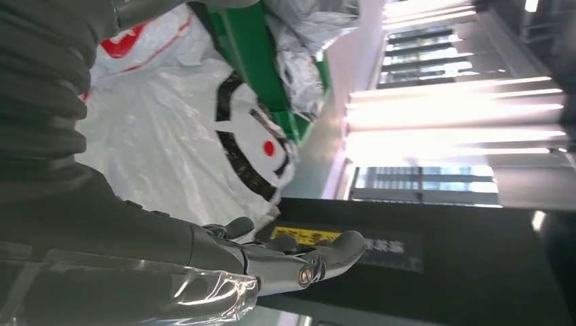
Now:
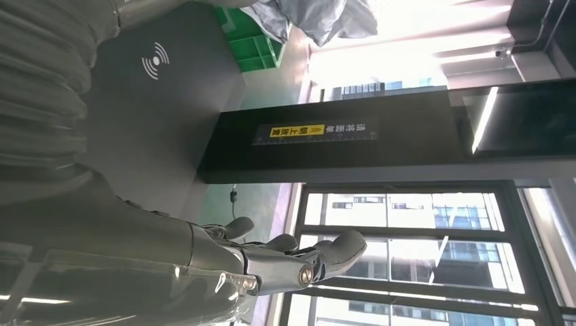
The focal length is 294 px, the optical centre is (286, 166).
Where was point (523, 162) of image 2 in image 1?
out of view
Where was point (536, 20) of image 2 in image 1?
out of view
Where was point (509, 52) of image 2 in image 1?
[564, 150]
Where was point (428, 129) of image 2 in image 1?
[503, 269]
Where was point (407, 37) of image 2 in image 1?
[447, 125]
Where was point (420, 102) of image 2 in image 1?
[487, 221]
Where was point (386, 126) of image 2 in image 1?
[434, 252]
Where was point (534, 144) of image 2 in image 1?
out of view
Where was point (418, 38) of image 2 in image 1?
[459, 127]
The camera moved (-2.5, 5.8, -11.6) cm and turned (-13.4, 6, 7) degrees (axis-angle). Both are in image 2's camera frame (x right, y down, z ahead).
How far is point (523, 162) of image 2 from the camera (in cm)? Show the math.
Match in image 1: out of view, so can't triangulate
Depth ≈ 34.9 cm
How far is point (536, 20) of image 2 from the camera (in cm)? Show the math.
Match in image 1: out of view, so can't triangulate
Depth ≈ 322.4 cm
